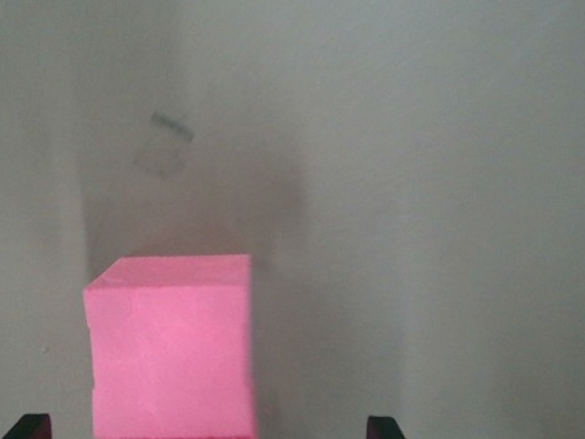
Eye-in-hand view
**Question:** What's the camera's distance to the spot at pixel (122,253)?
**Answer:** 0.235 metres

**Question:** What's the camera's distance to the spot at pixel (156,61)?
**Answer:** 0.227 metres

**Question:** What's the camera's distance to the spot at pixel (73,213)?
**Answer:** 0.231 metres

